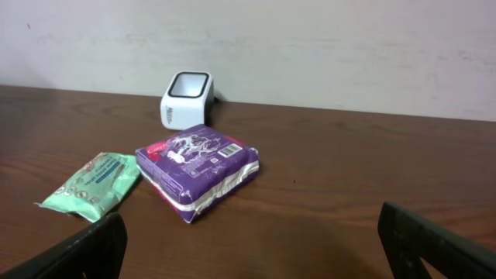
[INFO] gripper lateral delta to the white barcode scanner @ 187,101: 11.2 centimeters left
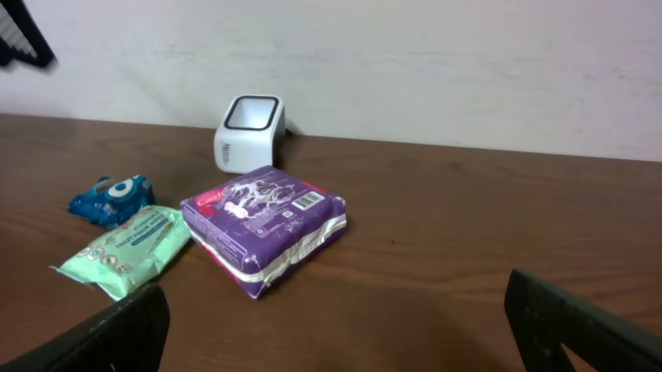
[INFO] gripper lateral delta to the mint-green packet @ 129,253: 18.6 centimeters left
